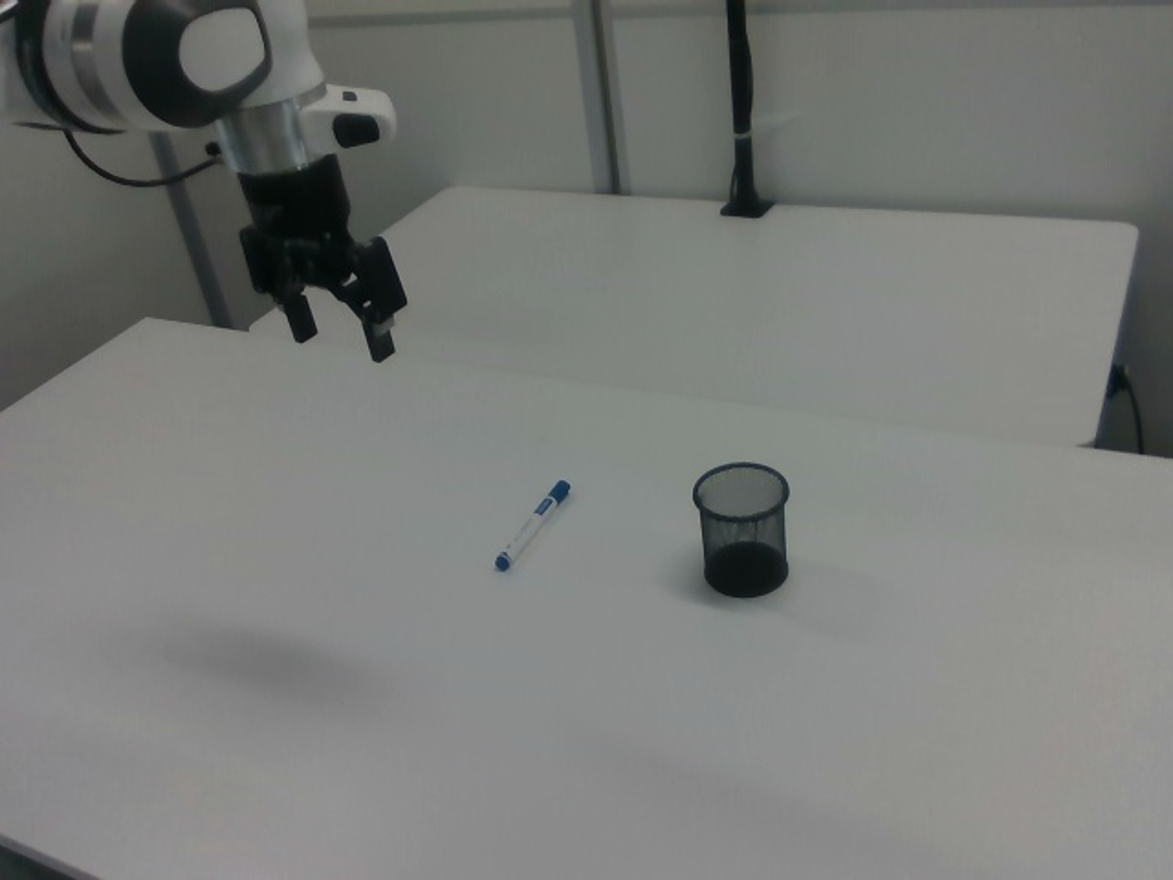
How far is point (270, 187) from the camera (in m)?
0.820
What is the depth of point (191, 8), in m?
0.688
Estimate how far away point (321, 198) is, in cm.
83.6
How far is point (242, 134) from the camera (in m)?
0.792
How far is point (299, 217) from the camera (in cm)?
83.4
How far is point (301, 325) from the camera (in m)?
0.950
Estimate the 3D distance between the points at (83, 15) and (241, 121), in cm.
12.5
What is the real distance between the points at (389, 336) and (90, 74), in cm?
29.2
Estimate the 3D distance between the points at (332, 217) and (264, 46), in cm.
14.3
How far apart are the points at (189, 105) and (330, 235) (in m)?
0.167
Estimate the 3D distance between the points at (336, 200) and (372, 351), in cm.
12.3
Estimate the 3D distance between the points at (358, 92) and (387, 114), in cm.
4.5
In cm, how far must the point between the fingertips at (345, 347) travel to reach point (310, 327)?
4.5
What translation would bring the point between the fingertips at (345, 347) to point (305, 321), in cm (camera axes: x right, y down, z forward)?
-3.8, -2.3, 1.6
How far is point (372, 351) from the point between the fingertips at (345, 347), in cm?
4.9
